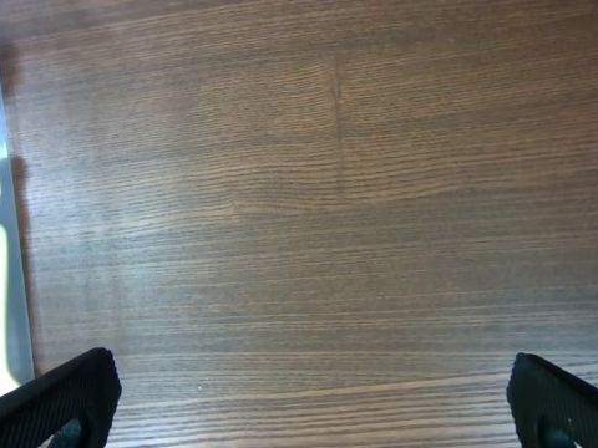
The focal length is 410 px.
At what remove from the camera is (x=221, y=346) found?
10.89 inches

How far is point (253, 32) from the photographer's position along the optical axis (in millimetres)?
275

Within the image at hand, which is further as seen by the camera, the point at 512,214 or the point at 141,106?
the point at 141,106

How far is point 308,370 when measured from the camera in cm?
26.9

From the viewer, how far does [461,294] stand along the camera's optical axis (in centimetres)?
25.7

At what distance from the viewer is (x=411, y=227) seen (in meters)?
0.261

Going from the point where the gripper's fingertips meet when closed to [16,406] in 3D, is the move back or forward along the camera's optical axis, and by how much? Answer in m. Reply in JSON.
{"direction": "back", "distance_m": 0.028}

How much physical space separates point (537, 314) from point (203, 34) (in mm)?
289

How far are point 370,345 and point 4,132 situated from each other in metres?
0.299

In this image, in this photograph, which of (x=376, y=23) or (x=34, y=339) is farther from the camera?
(x=34, y=339)

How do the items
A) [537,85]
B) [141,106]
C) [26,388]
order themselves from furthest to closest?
[141,106] > [537,85] > [26,388]

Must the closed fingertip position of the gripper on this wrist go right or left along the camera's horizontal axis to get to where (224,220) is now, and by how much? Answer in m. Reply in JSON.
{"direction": "left", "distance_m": 0.053}

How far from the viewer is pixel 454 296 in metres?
0.257

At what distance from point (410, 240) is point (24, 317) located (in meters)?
0.276

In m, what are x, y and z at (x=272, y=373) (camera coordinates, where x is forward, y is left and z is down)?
(0.272, 0.018, 0.101)

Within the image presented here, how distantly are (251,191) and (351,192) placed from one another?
0.068 meters

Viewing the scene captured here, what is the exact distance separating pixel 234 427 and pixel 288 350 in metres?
0.065

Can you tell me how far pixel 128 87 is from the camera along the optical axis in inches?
11.23

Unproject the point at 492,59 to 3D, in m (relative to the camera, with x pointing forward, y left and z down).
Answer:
(0.255, -0.125, -0.107)

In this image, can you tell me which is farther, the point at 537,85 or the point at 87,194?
the point at 87,194

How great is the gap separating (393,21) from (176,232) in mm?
203

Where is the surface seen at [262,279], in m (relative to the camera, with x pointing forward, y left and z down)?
(0.273, 0.024, 0.037)

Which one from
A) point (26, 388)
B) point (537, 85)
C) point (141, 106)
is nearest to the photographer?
point (26, 388)

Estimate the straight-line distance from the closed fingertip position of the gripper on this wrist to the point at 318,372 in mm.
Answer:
185

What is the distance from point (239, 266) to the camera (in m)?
0.275

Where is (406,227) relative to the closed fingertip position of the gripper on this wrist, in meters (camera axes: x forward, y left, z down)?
(0.166, -0.067, -0.033)

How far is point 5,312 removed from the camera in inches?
11.31
